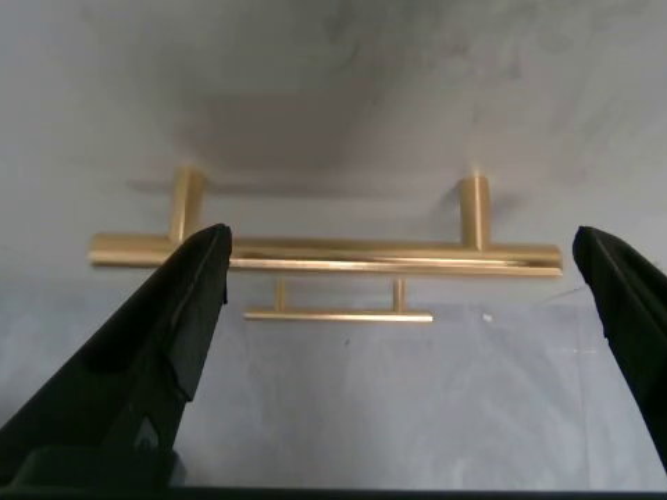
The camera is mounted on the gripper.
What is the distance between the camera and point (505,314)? about 58.9 cm
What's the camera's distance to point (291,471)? about 55.9 cm
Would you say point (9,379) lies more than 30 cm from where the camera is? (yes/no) yes
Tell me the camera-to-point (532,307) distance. about 58.9 cm
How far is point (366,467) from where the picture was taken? about 55.6 cm
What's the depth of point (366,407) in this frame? about 56.9 cm
